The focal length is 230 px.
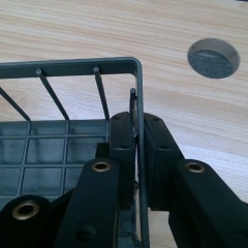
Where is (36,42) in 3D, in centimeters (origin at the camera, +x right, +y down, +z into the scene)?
(-9.6, -8.9, 24.2)

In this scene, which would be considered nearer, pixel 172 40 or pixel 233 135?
pixel 233 135

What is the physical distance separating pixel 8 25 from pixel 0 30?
0.037ft

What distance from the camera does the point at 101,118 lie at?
0.206 meters

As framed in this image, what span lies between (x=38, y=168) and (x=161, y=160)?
12.8cm

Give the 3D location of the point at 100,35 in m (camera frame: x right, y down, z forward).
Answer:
(-0.025, -0.096, 0.242)

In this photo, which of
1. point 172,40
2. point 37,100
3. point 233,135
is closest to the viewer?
point 233,135

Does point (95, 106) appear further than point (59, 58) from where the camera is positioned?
No

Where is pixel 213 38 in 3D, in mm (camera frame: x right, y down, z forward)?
(92, -88, 234)

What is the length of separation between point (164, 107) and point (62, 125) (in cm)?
9.2

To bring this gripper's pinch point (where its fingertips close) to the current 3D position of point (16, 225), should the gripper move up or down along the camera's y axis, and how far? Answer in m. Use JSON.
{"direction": "down", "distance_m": 0.018}

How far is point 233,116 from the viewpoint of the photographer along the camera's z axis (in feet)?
0.656

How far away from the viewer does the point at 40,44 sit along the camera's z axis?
0.241 m

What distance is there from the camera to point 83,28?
0.247 metres

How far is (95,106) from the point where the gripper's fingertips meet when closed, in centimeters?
10.5

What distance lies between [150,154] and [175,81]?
0.149m

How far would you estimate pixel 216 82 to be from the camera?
0.214 meters

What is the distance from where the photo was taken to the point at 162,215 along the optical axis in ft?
0.561

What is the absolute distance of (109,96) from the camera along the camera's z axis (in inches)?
8.42

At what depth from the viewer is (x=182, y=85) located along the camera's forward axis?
0.703 feet

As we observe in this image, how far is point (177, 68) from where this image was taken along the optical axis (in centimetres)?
22.2

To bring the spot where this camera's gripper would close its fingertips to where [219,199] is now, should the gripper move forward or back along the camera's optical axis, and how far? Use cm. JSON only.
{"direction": "back", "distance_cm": 5.3}

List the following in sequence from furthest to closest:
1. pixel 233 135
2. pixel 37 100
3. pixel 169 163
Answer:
pixel 37 100 → pixel 233 135 → pixel 169 163

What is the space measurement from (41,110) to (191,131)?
13.8 centimetres

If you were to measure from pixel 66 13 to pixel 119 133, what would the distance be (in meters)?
0.225

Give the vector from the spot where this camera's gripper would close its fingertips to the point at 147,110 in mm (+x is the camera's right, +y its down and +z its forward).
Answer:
(17, -18, 93)
